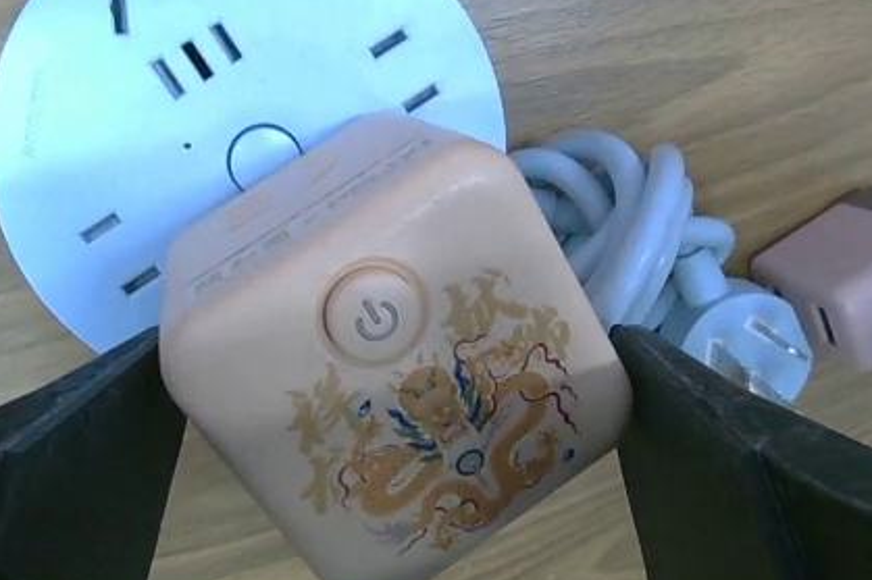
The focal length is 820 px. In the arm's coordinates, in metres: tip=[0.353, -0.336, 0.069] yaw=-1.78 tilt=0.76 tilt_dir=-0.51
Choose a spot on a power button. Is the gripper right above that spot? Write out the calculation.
Power button: pixel (375, 302)
Where the gripper would land: (398, 341)
Offset right in the image ≈ -0.010 m
Offset up in the image ≈ 0.015 m
Image right, in the arm's axes = (cos(yaw), sin(yaw)) = (cos(-1.78), sin(-1.78)) = (-0.208, -0.978)
Image up, in the arm's axes = (-sin(yaw), cos(yaw)) = (0.978, -0.208)
Move = offset right * image right + offset up * image up = -0.010 * (-0.208, -0.978) + 0.015 * (0.978, -0.208) = (0.017, 0.007) m
Target = tip + move = (0.353, -0.336) + (0.017, 0.007) = (0.370, -0.329) m
Length of the move = sqrt(0.017^2 + 0.007^2) = 0.018 m
Lined up (within 0.02 m)? 0.018 < 0.02, so yes
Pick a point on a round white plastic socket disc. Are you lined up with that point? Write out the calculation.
Round white plastic socket disc: pixel (227, 23)
Where the gripper would land: (398, 341)
Offset right in the image ≈ -0.027 m
Offset up in the image ≈ 0.058 m
Image right, in the arm's axes = (cos(yaw), sin(yaw)) = (cos(-1.78), sin(-1.78)) = (-0.208, -0.978)
Image up, in the arm's axes = (-sin(yaw), cos(yaw)) = (0.978, -0.208)
Move = offset right * image right + offset up * image up = -0.027 * (-0.208, -0.978) + 0.058 * (0.978, -0.208) = (0.062, 0.014) m
Target = tip + move = (0.353, -0.336) + (0.062, 0.014) = (0.415, -0.322) m
Length of the move = sqrt(0.062^2 + 0.014^2) = 0.064 m
Lined up (within 0.02 m)? 0.064 >= 0.02, so no
